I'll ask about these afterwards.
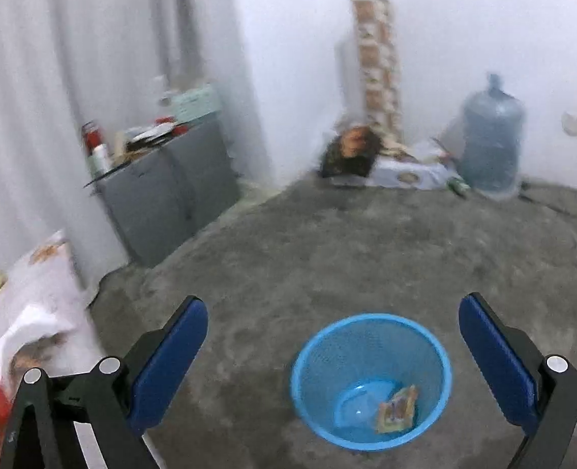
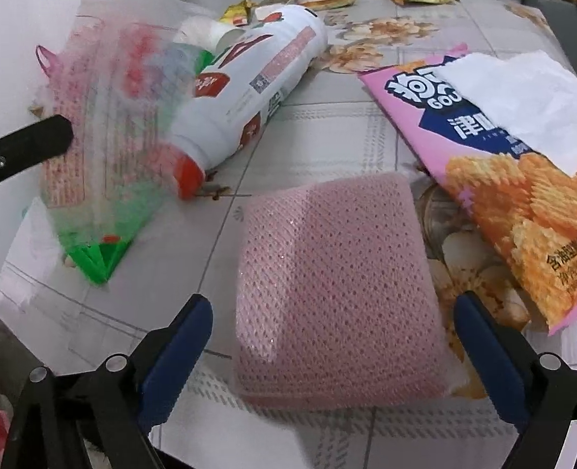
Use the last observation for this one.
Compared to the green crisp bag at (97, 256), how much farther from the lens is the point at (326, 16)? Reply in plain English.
Close to 6.1 in.
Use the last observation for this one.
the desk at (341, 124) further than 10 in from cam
No.
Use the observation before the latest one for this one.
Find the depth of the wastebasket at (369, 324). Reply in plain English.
Estimated at 22.5 in.
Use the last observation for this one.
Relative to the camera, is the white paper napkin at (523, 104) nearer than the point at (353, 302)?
No.
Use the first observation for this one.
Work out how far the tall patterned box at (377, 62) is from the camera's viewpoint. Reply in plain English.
It's 43.6 in away.
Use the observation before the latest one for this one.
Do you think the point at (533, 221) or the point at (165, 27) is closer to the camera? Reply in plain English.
It's the point at (533, 221).
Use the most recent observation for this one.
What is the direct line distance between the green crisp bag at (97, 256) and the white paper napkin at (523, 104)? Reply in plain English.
Approximately 11.9 in.
